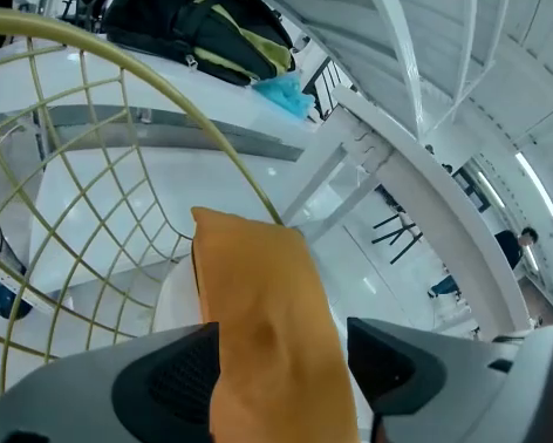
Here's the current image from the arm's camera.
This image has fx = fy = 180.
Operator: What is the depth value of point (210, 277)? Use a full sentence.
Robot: The distance from the camera to point (210, 277) comes out to 16.3 centimetres.
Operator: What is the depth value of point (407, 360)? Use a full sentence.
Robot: The distance from the camera to point (407, 360) comes out to 3.6 centimetres.
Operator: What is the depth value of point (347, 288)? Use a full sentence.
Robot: The distance from the camera to point (347, 288) comes out to 108.9 centimetres.
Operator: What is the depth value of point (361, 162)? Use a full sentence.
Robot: The distance from the camera to point (361, 162) comes out to 24.9 centimetres.
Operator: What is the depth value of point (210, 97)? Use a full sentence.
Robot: The distance from the camera to point (210, 97) comes out to 22.6 centimetres.
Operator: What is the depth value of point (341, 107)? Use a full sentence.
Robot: The distance from the camera to point (341, 107) comes out to 24.9 centimetres.
